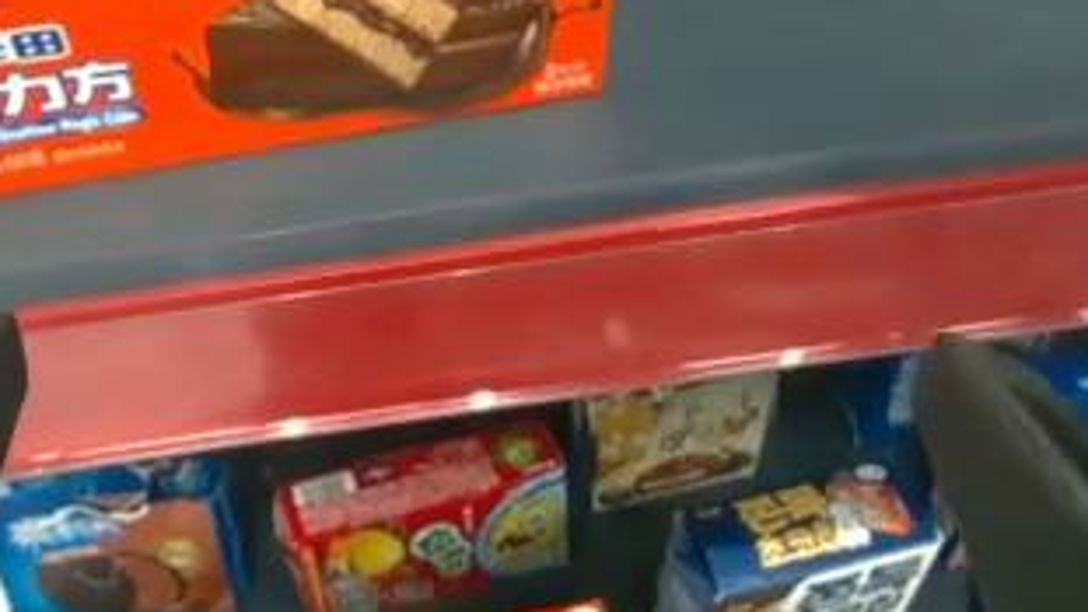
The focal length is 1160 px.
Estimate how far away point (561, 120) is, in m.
0.227
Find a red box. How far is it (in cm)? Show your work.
Pixel: (435, 519)
Edge pixels: (287, 558), (566, 488)
Span in the image = sqrt((566 - 287)^2 + (558 - 488)^2) = 288 px
Actual span: about 13.5 cm
Distance from the camera = focal length * actual span / span in the image = 1160 * 13.5 / 288 = 54.4 cm
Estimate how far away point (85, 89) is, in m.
0.207
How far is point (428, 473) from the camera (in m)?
0.541
